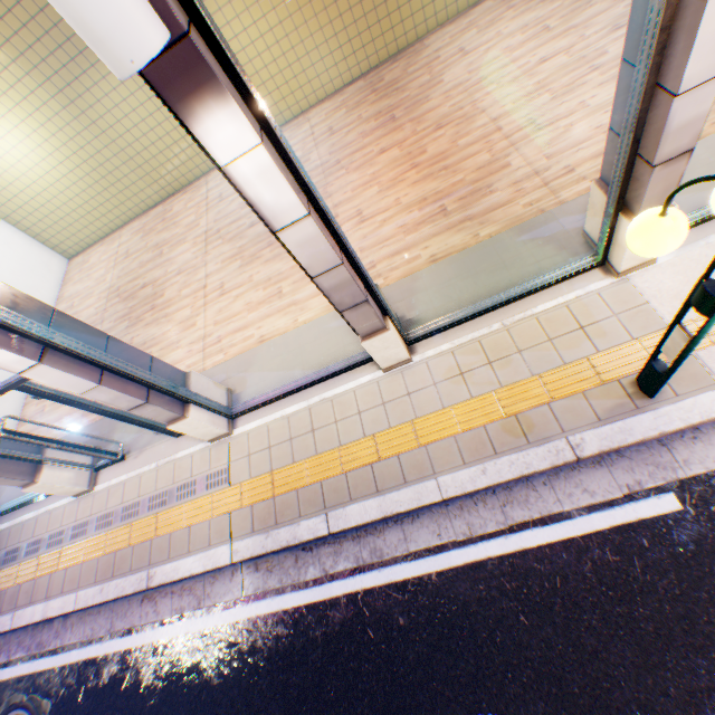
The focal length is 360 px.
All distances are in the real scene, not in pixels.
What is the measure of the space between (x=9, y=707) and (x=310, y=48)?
12.6 metres

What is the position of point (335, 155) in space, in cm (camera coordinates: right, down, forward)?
(-45, -418, 741)

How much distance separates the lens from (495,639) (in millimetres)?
3311

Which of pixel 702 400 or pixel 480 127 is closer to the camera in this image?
pixel 702 400

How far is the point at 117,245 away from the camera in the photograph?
9.80 m

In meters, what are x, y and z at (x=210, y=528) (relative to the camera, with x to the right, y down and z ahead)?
(-1.97, 2.30, 4.79)

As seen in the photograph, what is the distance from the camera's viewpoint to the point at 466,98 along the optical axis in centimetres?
650

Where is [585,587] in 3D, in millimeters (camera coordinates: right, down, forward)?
(2056, 2066, 3217)

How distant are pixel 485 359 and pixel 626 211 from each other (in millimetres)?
1962

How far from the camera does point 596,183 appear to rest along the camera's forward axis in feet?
12.2

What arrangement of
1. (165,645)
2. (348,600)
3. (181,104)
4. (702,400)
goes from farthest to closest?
(165,645)
(348,600)
(702,400)
(181,104)

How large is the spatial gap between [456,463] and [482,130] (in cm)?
547

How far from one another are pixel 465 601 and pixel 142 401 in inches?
161

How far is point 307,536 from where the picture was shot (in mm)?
4211

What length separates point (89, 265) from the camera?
9977mm

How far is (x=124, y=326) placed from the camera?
787 centimetres

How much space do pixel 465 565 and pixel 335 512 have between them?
1.50 meters

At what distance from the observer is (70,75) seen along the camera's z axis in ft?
23.8

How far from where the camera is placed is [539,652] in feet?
10.4

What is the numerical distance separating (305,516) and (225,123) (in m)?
3.99

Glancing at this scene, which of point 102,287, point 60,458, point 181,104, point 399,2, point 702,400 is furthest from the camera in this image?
point 102,287

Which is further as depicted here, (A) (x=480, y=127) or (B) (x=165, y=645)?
(A) (x=480, y=127)

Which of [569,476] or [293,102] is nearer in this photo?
[569,476]
